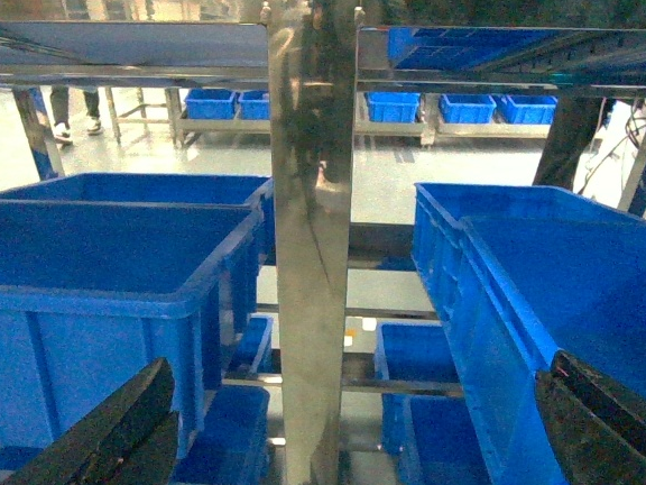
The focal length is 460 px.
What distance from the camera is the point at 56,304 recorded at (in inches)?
14.01

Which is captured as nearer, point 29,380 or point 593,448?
point 593,448

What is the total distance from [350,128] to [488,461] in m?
0.353

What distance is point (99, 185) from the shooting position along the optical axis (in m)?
1.024

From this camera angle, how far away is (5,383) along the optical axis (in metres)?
0.398

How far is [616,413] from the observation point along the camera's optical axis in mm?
78

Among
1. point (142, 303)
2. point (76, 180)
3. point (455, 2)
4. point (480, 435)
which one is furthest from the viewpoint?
point (76, 180)

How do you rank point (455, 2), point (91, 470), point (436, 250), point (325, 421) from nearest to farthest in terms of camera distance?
point (91, 470) < point (455, 2) < point (325, 421) < point (436, 250)

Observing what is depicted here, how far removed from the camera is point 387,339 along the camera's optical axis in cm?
116.2

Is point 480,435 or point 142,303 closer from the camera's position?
point 142,303

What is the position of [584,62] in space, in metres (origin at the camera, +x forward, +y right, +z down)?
(0.383, 0.218, -0.150)

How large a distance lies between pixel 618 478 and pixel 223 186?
3.154 ft

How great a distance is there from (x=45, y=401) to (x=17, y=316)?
0.273 ft

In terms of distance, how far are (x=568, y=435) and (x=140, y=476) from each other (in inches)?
3.31

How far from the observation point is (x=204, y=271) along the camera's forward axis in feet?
1.382

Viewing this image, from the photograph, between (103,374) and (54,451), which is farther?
(103,374)

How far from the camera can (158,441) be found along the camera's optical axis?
0.297ft

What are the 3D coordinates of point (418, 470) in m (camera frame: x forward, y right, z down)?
(0.702, 0.151, 0.361)

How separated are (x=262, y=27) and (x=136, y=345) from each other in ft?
0.909

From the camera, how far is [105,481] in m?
0.072

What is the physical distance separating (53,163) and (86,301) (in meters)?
0.771

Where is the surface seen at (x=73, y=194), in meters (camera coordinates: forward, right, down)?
(0.971, -0.532, -0.102)

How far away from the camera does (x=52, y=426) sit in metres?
0.403
